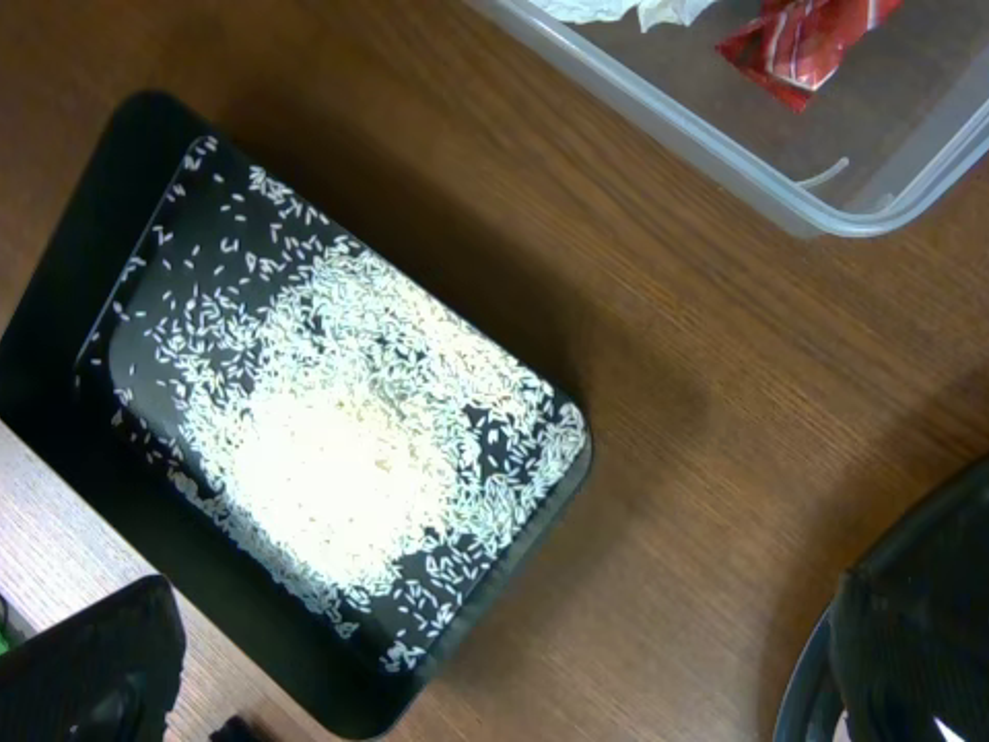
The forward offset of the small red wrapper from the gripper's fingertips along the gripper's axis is 19.5 centimeters.
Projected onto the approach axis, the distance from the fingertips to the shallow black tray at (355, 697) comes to 14.2 centimeters.
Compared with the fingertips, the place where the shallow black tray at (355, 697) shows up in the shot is lower.
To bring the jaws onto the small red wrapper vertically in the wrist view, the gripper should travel 7.1 centimeters up.
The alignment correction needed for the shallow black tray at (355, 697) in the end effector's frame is 7.3 centimeters to the left and 20.1 centimeters down.
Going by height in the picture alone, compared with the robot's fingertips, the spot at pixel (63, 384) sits higher.
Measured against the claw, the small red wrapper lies right.
